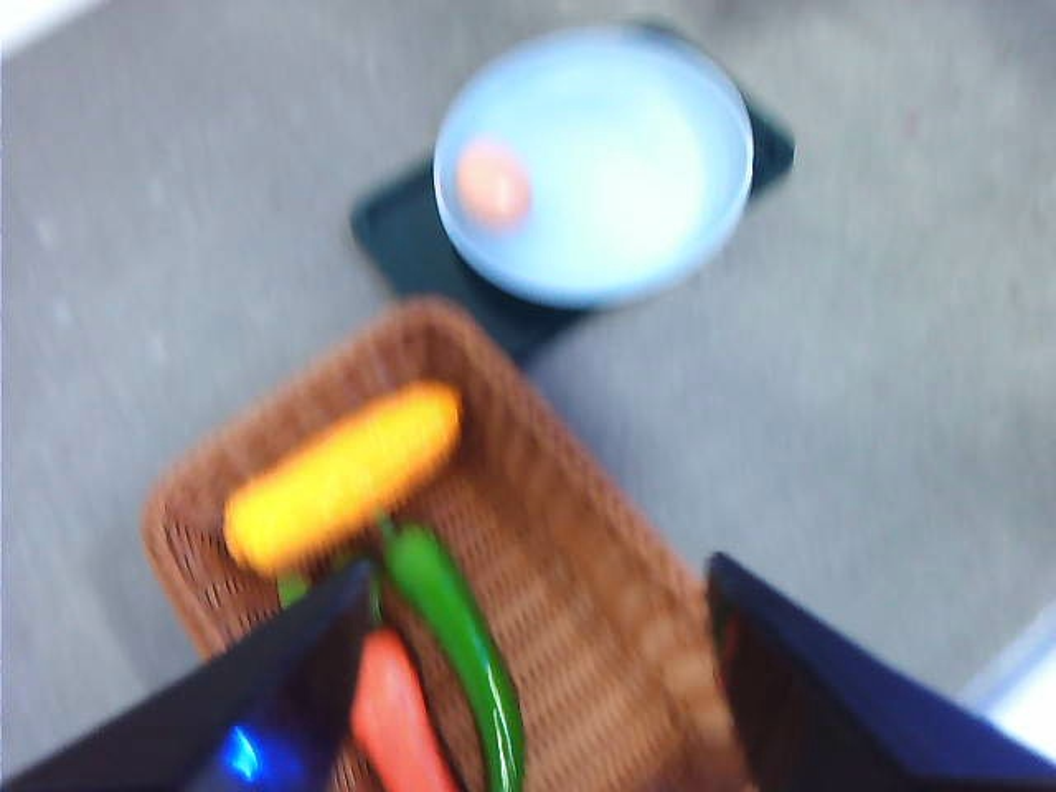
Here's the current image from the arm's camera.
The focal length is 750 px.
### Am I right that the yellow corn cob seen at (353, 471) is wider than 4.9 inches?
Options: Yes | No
No

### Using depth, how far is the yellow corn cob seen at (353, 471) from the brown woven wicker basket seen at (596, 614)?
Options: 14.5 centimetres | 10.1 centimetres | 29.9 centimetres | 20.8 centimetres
14.5 centimetres

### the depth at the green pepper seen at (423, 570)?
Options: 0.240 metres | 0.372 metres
0.372 metres

